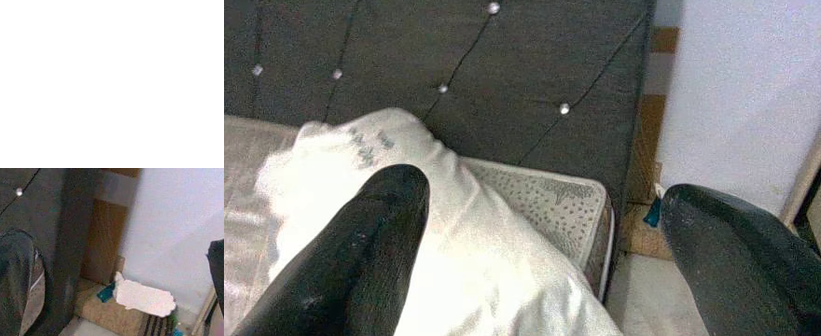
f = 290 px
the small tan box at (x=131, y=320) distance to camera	108.8 cm
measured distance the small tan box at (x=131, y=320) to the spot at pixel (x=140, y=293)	12.9 cm
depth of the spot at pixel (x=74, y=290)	104.1 cm
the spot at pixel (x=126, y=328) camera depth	109.7 cm
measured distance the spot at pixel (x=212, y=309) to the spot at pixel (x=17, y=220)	77.5 cm
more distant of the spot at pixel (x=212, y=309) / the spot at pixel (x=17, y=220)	the spot at pixel (x=212, y=309)
